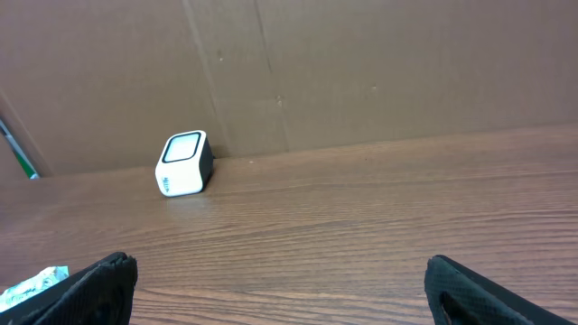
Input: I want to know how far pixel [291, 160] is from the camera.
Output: 62.1 cm
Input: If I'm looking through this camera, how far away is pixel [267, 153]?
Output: 68.5 cm
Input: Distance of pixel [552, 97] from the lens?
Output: 51.2 cm
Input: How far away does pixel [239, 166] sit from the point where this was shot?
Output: 64.6 cm
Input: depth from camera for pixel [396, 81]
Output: 55.4 cm
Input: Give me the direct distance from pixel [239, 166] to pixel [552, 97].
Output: 60.0 cm
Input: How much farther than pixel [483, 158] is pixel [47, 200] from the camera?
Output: 21.2 cm
